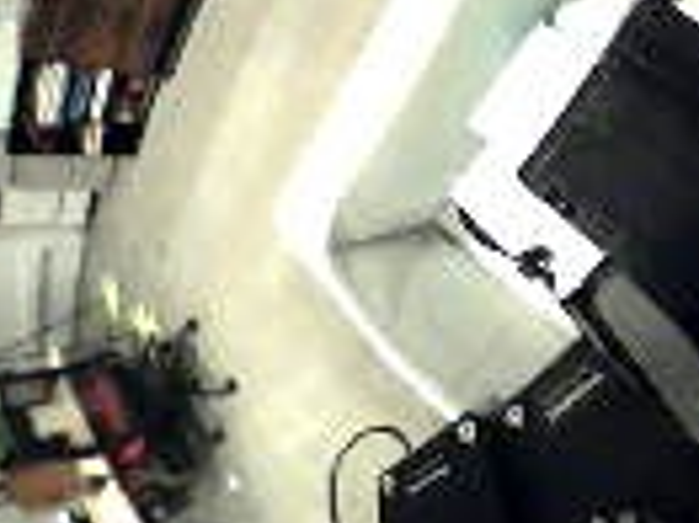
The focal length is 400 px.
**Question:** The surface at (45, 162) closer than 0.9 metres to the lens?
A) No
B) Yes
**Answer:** A

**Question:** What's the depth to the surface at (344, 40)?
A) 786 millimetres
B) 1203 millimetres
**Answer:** B

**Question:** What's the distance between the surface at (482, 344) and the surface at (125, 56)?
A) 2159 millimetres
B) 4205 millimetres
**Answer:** A

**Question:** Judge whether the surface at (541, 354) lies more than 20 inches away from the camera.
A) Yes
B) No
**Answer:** B

